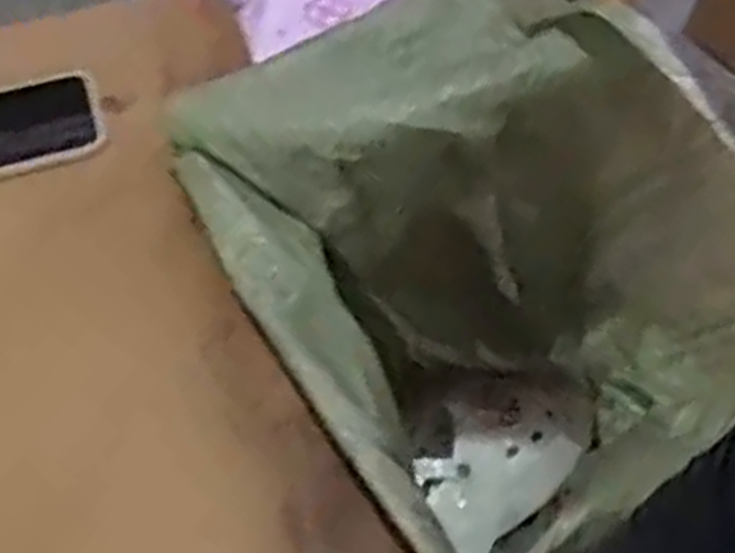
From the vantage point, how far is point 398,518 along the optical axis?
26.48 inches

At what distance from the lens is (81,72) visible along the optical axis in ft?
2.741

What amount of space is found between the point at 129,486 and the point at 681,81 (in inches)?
18.49

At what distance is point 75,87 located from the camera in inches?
32.91

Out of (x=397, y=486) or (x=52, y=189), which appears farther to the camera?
(x=52, y=189)

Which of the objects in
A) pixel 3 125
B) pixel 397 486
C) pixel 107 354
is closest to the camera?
pixel 397 486

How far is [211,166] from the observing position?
0.768 metres

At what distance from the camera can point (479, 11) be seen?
0.800 meters

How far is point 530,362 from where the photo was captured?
1044mm

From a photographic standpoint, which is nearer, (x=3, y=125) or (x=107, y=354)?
(x=107, y=354)

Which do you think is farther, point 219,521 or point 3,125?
point 3,125

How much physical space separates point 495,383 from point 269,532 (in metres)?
0.401

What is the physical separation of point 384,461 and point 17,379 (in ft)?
0.860

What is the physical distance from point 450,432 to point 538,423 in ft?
0.308

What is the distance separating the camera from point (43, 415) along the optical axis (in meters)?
0.758

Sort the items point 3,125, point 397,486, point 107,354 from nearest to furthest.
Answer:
point 397,486 → point 107,354 → point 3,125

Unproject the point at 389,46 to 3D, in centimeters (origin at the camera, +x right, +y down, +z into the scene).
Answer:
(1.6, -17.6, 78.8)

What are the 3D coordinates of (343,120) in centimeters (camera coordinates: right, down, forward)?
(-1.7, -11.2, 75.0)

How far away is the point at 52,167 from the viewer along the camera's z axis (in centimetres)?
77.2

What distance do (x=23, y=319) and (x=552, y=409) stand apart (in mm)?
557

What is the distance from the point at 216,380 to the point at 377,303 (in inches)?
10.52

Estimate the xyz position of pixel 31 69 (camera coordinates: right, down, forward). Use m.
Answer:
(-0.264, -0.166, 0.850)

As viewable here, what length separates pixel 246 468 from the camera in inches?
29.45
